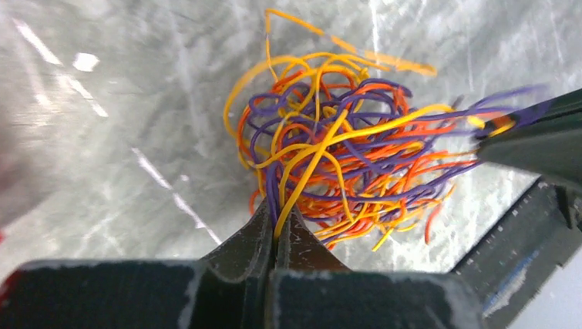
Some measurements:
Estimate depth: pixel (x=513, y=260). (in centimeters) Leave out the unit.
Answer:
30
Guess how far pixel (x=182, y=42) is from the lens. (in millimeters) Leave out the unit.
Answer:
142
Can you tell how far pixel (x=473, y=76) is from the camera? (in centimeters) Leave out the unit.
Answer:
22
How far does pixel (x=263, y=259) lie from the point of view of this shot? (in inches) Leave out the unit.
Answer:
3
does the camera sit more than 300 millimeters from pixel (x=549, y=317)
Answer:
yes
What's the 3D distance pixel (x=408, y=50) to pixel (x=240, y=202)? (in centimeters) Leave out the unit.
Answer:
13
